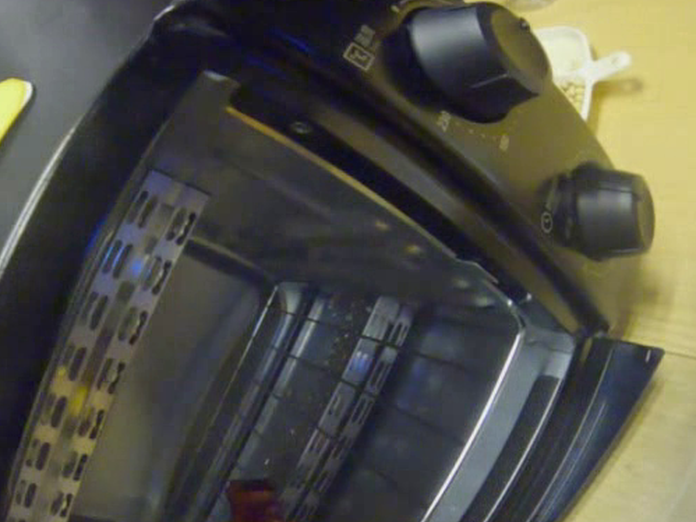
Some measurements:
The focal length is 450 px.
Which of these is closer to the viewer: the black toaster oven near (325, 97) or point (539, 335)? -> The black toaster oven near (325, 97).
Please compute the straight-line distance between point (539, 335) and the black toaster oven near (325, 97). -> Around 118 mm.
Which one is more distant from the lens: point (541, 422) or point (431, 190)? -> Point (541, 422).
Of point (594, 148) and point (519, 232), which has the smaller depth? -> Point (519, 232).
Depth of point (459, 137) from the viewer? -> Around 94 mm.
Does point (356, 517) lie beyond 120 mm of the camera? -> Yes.
